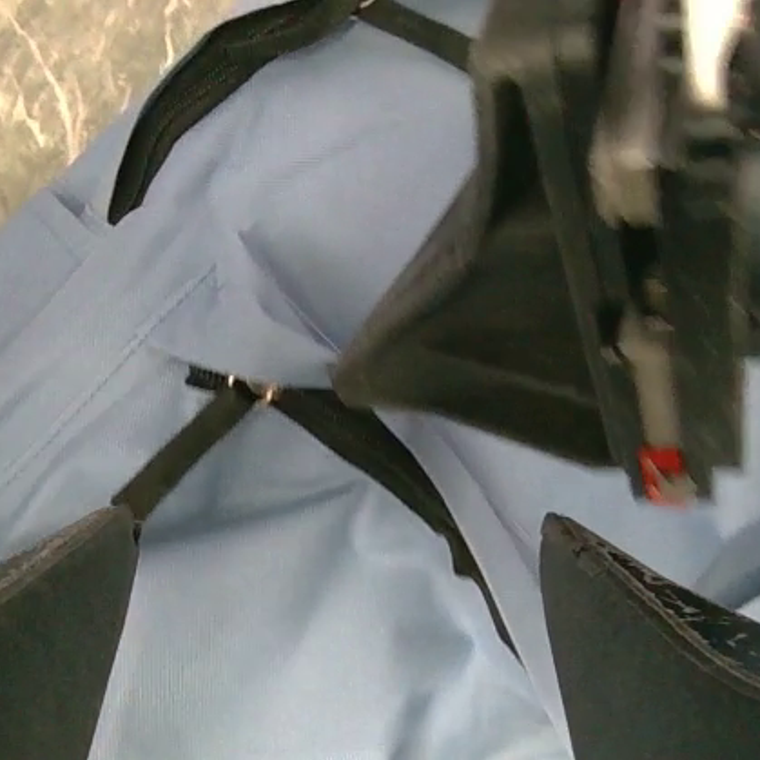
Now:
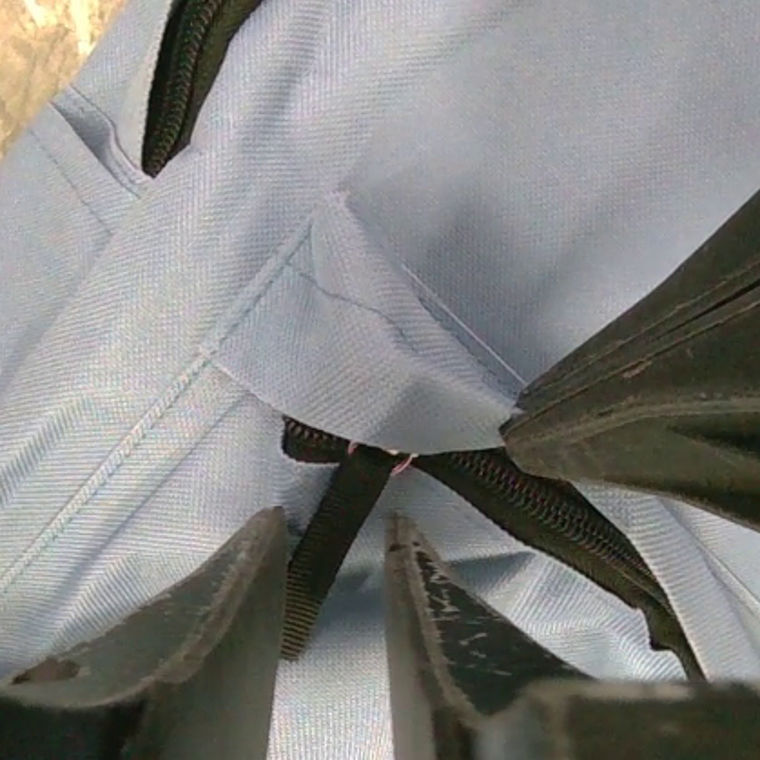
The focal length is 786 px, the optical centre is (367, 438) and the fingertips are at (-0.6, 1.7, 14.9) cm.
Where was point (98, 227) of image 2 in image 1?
[71, 258]
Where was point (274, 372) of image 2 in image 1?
[187, 340]
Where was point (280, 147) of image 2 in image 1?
[202, 210]
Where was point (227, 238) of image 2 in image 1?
[162, 263]
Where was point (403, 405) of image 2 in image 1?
[267, 353]
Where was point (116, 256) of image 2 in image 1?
[88, 274]
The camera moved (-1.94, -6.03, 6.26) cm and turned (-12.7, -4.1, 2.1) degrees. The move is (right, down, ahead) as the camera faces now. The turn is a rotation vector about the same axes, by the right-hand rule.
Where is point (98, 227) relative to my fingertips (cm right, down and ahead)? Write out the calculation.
In image 1: (71, 258)
Lens distortion: small
Without the rotation = (71, 258) rotated by (12.7, 4.1, -2.1) degrees = (104, 80)
Parallax in y = 80 − 227 = -147 px
Pixels from centre = 80 − 438 = -358 px
Depth = (focal length × move down − pixels from centre × move ahead) ÷ parallax = (786 × (-6.03) − (-358) × 6.26) ÷ (-147) = (-4739.58 − (-2241.08)) ÷ (-147) = -2498.5 ÷ (-147) = 17.0 cm
Right of the camera = (x − centre x) × depth ÷ focal length = (98 − 367) × 17.0 ÷ 786 = -5.8 cm
Down from the camera = (y − centre y) × depth ÷ focal length = (227 − 438) × 17.0 ÷ 786 = -4.6 cm
Offset = (right, down, depth) − fingertips = (-5.8, -4.6, 17.0) − (-0.6, 1.7, 14.9) = (-5.2, -6.3, 2.1) cm
If I closed now, would that point be between the fingertips? no
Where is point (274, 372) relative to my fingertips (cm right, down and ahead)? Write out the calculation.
In image 1: (187, 340)
Lens distortion: small
Without the rotation = (187, 340) rotated by (12.7, 4.1, -2.1) degrees = (231, 164)
Parallax in y = 164 − 372 = -208 px
Pixels from centre = 164 − 438 = -274 px
Depth = (focal length × move down − pixels from centre × move ahead) ÷ parallax = (786 × (-6.03) − (-274) × 6.26) ÷ (-208) = (-4739.58 − (-1715.24)) ÷ (-208) = -3024.34 ÷ (-208) = 14.5 cm
Right of the camera = (x − centre x) × depth ÷ focal length = (274 − 367) × 14.5 ÷ 786 = -1.7 cm
Down from the camera = (y − centre y) × depth ÷ focal length = (372 − 438) × 14.5 ÷ 786 = -1.2 cm
Offset = (right, down, depth) − fingertips = (-1.7, -1.2, 14.5) − (-0.6, 1.7, 14.9) = (-1.1, -2.9, -0.4) cm
If I closed now, would that point be between the fingertips? no
